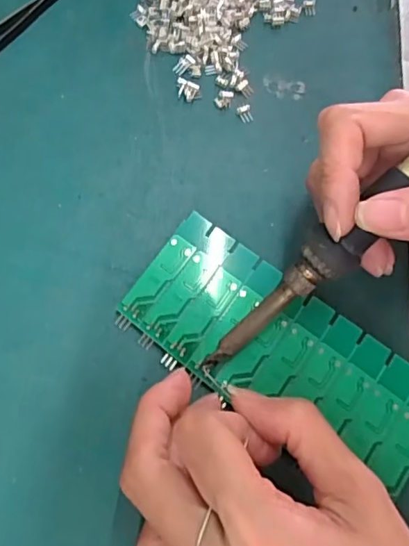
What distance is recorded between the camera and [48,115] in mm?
283

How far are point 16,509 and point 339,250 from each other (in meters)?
0.170

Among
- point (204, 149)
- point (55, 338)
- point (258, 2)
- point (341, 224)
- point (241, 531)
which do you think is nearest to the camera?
point (241, 531)

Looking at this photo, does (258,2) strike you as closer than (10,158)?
No

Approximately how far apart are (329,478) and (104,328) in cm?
11.2

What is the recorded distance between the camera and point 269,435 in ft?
0.712

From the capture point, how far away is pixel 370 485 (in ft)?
0.684

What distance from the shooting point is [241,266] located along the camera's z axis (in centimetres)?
26.3

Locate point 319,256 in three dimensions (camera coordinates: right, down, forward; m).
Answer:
(0.045, -0.010, 0.219)

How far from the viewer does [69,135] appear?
28.3cm

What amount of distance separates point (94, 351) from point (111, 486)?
0.056m

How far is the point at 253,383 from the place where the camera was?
25.3 centimetres

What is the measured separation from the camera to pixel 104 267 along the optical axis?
263mm

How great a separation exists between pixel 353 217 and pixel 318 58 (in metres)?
0.172

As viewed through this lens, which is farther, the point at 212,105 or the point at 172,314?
the point at 212,105

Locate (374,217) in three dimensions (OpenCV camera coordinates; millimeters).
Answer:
(63, -24, 204)

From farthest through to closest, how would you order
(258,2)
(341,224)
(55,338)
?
(258,2) → (55,338) → (341,224)

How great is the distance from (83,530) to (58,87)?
0.227m

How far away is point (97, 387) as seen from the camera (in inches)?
9.83

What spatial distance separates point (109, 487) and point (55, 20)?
0.883 ft

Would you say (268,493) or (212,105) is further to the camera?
(212,105)

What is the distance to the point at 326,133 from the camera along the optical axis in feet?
0.677

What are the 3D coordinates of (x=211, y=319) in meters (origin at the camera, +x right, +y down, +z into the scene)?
(0.002, 0.019, 0.257)
